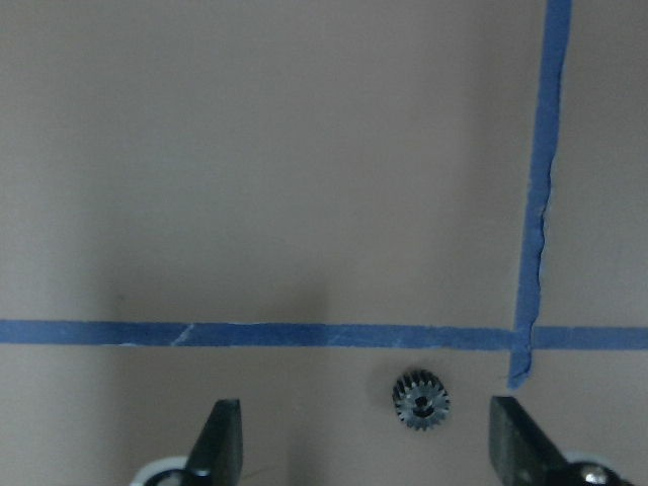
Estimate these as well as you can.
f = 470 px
Work out how far the gear is from the camera's viewpoint. Tell me briefly.
Approximately 20.8cm.

Range to point <508, 462>? Tell me briefly.
Somewhere near 12.2cm.

distance camera point <16, 125>
Tell me briefly.
18.1cm.

